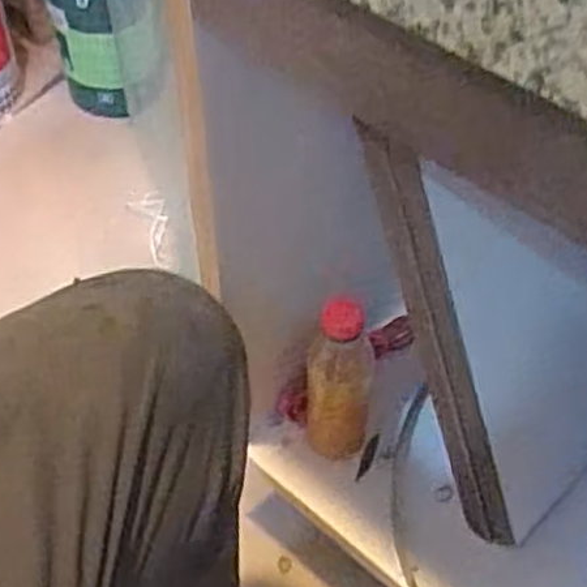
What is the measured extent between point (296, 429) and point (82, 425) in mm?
395

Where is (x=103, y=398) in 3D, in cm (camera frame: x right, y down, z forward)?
(-8.6, 4.8, 40.0)

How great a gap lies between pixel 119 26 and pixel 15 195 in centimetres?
27.7

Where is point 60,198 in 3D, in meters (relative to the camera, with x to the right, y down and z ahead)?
(-0.335, -0.133, 1.300)

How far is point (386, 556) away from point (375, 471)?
7.6cm

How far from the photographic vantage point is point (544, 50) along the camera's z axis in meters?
0.288

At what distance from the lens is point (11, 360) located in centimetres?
42.5

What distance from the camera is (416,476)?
2.439 feet

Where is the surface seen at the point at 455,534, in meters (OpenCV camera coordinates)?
(0.135, 0.200, 0.730)

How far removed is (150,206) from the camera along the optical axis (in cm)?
120.8

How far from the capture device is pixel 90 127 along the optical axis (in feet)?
4.339

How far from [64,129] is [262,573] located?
2.470 feet

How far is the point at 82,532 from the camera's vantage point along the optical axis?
15.07 inches

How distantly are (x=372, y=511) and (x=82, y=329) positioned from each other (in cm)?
36.8

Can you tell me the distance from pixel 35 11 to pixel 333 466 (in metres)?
0.933

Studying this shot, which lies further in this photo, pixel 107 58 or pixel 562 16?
pixel 107 58

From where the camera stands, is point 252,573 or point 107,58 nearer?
point 252,573

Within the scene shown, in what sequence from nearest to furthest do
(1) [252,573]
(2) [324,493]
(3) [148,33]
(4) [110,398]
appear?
(4) [110,398], (2) [324,493], (1) [252,573], (3) [148,33]

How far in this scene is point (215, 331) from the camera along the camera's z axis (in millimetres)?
464

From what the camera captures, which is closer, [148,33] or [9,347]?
[9,347]

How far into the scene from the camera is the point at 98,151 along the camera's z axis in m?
1.323

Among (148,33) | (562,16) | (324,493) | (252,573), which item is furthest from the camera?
(148,33)

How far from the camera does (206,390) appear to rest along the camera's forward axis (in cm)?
44.4
